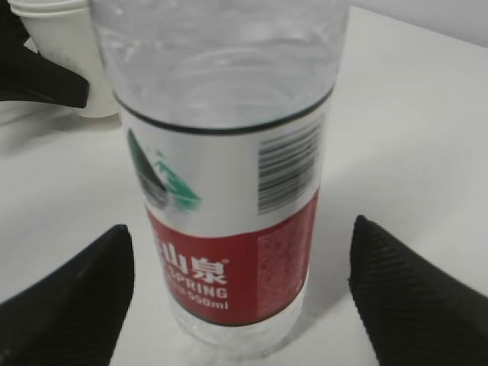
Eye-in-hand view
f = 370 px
Q: Is the cup seen at (x=69, y=60) beyond where the jaws end up after a 0.1 m advance along their pointing direction?
(A) No
(B) Yes
A: B
Q: I'm trying to aim at the cup seen at (x=69, y=60) — tell me the sideways and up/down shift.
(A) left by 0.119 m / down by 0.033 m
(B) right by 0.119 m / up by 0.033 m
(C) left by 0.119 m / up by 0.033 m
(D) right by 0.119 m / down by 0.033 m
A: C
